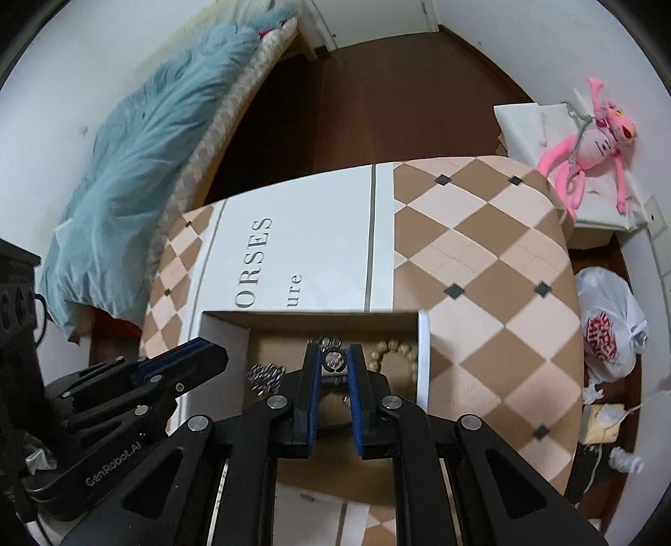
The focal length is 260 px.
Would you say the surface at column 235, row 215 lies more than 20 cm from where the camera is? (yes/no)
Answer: yes
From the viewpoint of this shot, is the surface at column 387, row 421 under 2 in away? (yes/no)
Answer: no
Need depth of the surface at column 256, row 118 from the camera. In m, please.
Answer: 1.328
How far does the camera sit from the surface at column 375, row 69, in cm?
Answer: 111.9
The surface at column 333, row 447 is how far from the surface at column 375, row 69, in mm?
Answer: 1710
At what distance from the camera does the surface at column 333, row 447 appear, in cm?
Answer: 18.9
